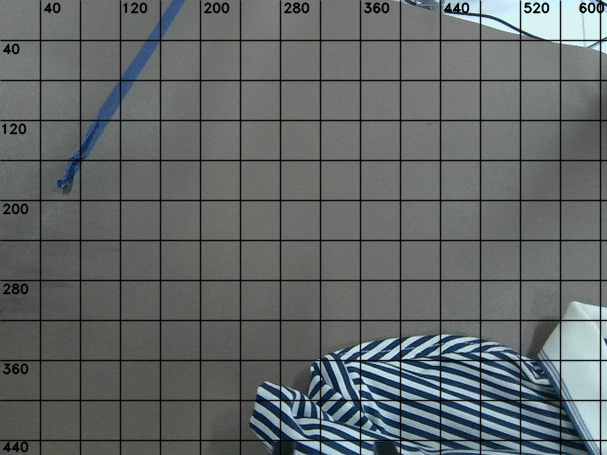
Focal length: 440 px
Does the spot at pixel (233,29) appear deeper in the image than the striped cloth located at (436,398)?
Yes.

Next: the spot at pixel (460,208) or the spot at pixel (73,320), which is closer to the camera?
The spot at pixel (73,320).

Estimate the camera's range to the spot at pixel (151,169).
0.277 metres.

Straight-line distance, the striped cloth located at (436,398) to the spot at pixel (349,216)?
0.114 metres.

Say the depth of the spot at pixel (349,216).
0.275 metres.

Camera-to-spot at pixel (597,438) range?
0.225 metres.

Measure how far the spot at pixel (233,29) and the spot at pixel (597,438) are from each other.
0.352 metres.

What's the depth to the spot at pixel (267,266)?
0.254 metres.

